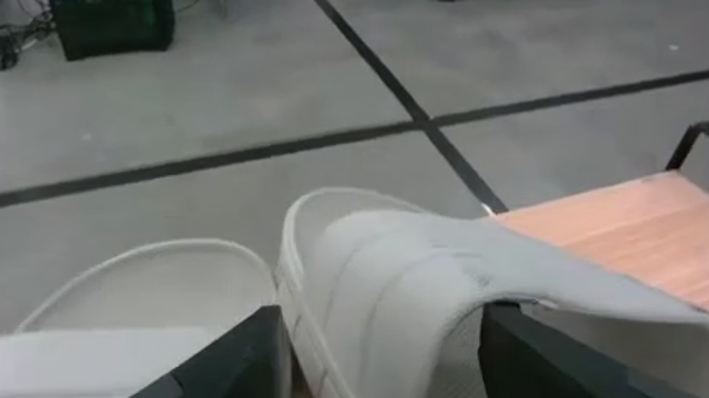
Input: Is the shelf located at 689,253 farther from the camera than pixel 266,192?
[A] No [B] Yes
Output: [A]
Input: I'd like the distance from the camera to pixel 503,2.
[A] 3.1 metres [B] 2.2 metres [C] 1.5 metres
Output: [A]
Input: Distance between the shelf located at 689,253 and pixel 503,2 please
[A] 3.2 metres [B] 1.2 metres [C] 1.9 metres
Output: [A]
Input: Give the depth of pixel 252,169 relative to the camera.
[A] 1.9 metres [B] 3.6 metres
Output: [A]
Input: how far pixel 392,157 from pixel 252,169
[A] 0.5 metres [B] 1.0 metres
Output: [A]
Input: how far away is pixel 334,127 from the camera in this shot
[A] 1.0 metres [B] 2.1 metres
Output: [B]
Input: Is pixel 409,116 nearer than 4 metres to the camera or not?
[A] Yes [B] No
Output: [A]
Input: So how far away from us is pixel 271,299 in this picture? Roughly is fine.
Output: 0.2 metres.
